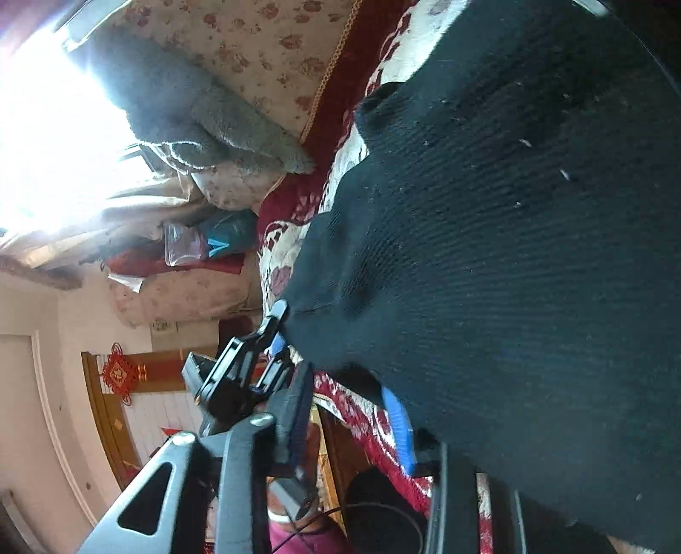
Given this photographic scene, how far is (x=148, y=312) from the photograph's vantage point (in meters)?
1.43

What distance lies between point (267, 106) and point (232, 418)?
1.497 ft

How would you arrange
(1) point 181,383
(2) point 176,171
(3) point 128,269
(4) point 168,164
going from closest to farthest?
1. (4) point 168,164
2. (2) point 176,171
3. (3) point 128,269
4. (1) point 181,383

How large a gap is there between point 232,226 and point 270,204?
485mm

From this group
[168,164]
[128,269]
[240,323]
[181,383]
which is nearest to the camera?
[168,164]

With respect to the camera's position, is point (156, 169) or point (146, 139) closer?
point (146, 139)

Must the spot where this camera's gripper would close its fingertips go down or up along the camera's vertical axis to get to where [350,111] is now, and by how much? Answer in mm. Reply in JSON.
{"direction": "up", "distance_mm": 274}

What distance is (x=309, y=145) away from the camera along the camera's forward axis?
1.291ft

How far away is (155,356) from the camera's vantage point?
169.6 centimetres

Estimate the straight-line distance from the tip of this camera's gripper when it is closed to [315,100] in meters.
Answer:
0.37

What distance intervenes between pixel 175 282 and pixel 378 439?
5.105 ft

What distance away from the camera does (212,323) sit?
5.892 ft

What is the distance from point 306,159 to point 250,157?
15.1cm

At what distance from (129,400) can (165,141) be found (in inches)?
84.22

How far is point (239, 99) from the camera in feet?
1.08

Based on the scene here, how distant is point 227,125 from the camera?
1.134 feet

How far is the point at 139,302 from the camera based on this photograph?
1.31 m

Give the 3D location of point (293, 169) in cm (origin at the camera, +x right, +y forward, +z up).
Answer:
(-9.3, 44.4, 24.7)

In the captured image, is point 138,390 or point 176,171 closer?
point 176,171

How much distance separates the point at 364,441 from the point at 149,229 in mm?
1261

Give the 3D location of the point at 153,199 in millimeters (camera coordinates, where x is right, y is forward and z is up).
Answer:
(-759, 785, 406)

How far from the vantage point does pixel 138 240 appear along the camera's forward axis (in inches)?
40.44

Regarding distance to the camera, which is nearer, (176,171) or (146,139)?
(146,139)

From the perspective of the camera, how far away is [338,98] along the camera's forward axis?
0.28 meters

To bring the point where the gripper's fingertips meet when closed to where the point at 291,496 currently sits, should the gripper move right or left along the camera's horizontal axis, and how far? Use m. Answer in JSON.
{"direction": "left", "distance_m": 0.047}

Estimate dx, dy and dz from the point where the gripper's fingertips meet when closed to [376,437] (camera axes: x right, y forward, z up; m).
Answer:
(0.030, 0.087, -0.088)

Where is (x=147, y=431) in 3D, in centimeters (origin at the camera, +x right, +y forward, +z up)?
(-160.7, 151.3, -106.5)
